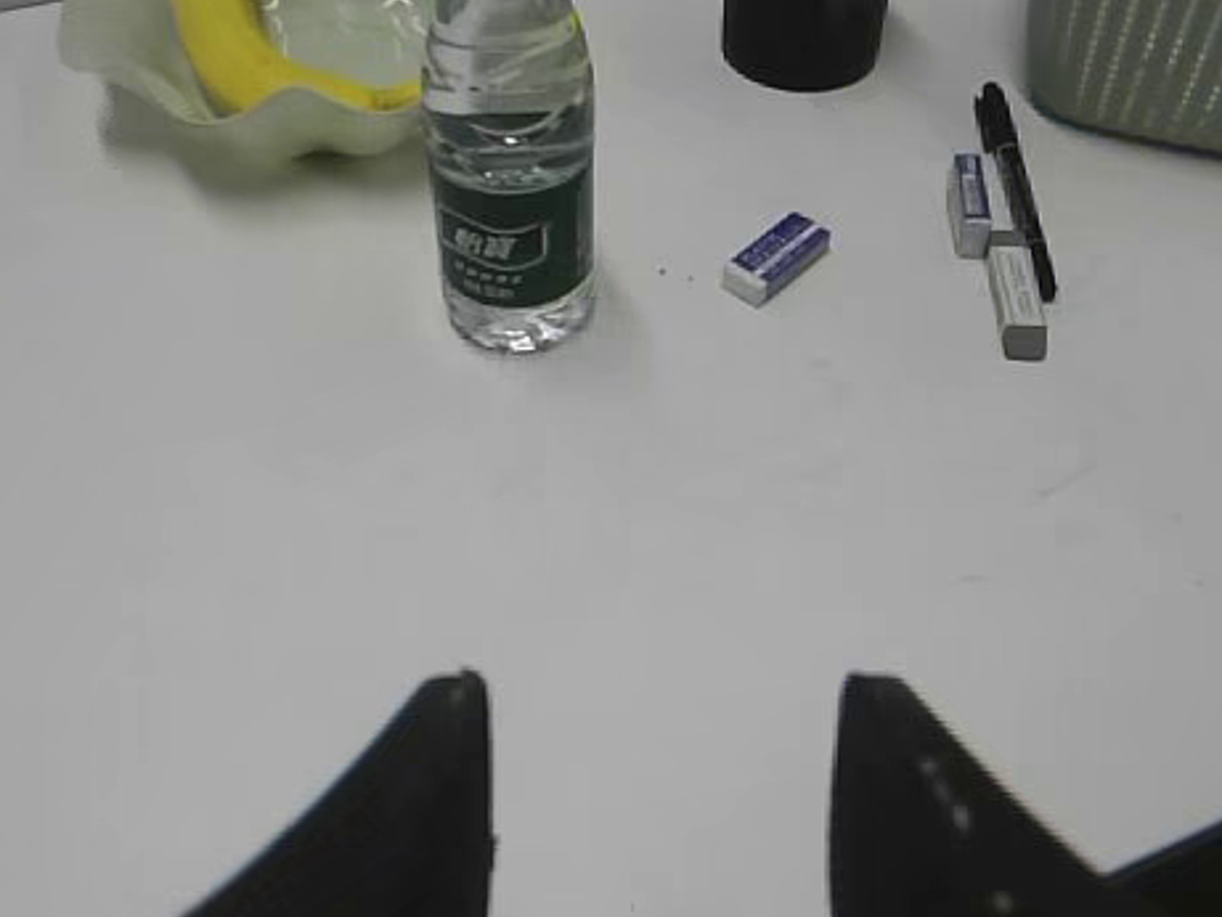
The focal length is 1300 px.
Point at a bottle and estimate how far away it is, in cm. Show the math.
Location: (510, 123)
Edge pixels: (422, 107), (595, 107)
Size in pixels = 595 - 422 = 173 px
Real size ≈ 5.6 cm
Depth = focal length · real size / size in pixels = 1300 · 5.6 / 173 = 42.1 cm
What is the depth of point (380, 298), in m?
0.511
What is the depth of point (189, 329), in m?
0.495
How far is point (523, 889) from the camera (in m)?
0.354
